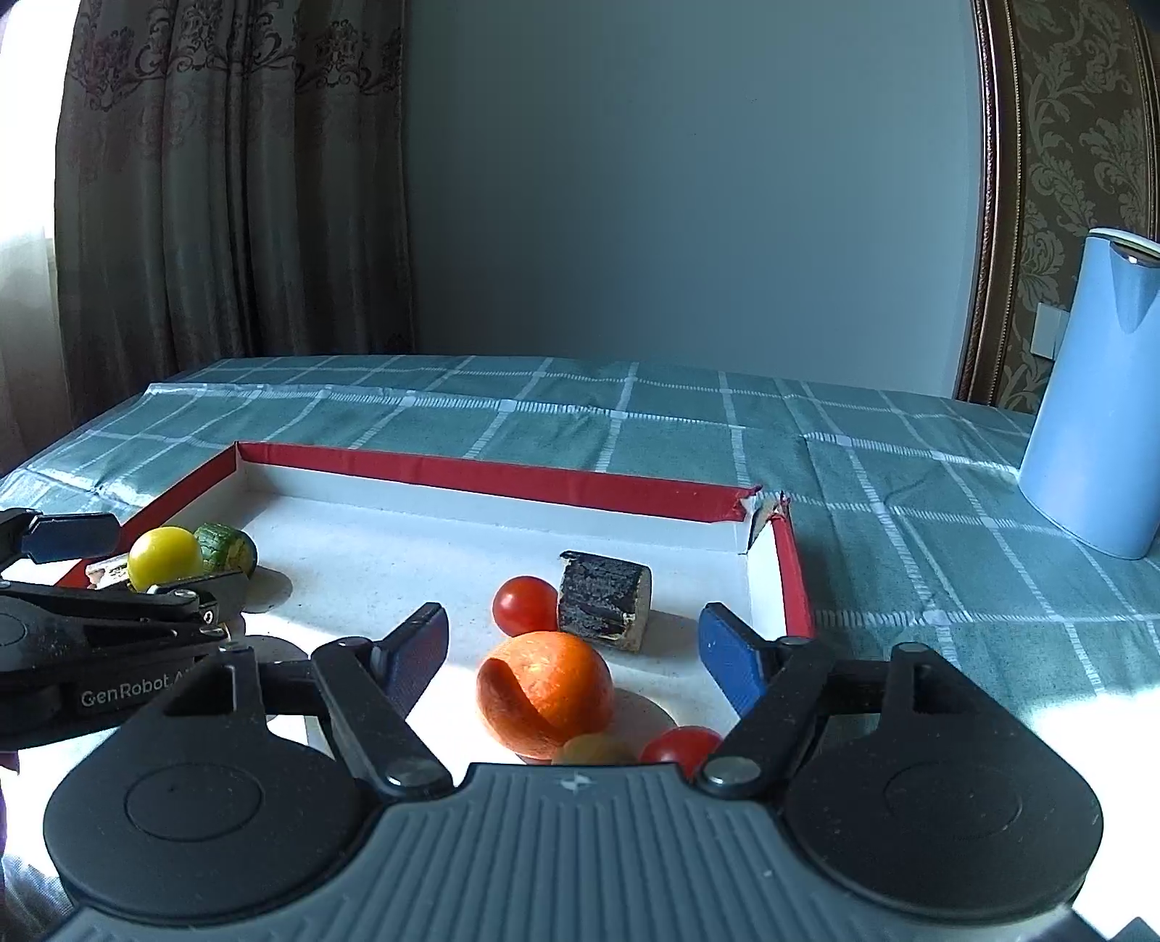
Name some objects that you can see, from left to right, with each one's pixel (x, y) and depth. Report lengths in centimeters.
yellow-green round fruit: [167, 553]; 17.9 cm
green striped cucumber piece: [223, 547]; 21.8 cm
white box with red rim: [349, 543]; 26.7 cm
red cherry tomato: [523, 605]; 20.3 cm
orange fruit: [539, 692]; 15.4 cm
black and white block: [605, 600]; 19.2 cm
red cherry tomato: [689, 746]; 14.5 cm

